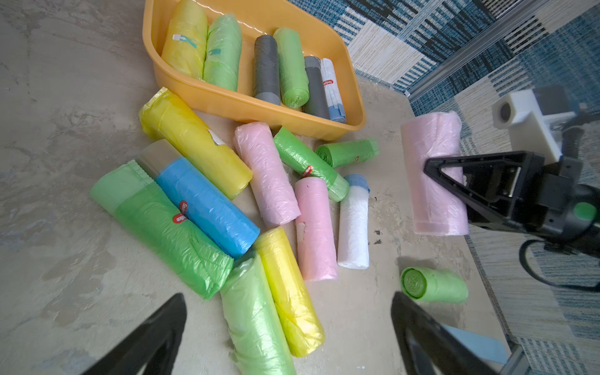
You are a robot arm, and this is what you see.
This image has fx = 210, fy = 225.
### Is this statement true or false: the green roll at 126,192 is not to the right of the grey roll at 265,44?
true

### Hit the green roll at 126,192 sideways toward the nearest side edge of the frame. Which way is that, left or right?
left

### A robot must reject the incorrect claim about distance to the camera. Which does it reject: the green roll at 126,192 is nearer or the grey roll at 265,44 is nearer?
the grey roll is nearer

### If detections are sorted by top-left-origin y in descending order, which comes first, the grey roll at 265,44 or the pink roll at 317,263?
the pink roll

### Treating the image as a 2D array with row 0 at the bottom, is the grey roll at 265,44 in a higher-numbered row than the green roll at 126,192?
yes

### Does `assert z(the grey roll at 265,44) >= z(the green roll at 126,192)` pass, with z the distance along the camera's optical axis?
yes

